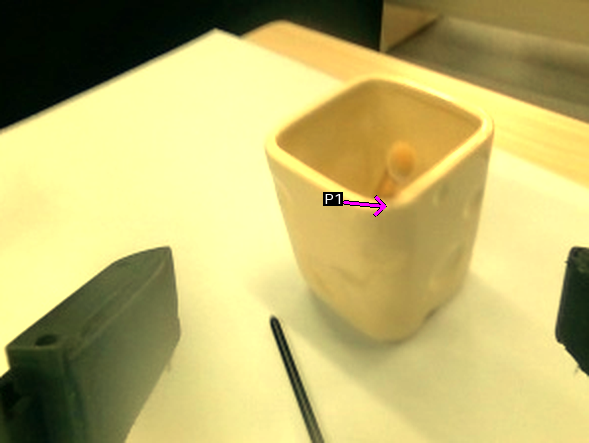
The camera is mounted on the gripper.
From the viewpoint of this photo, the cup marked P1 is 0.159 m away.
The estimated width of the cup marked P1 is 0.099 m.
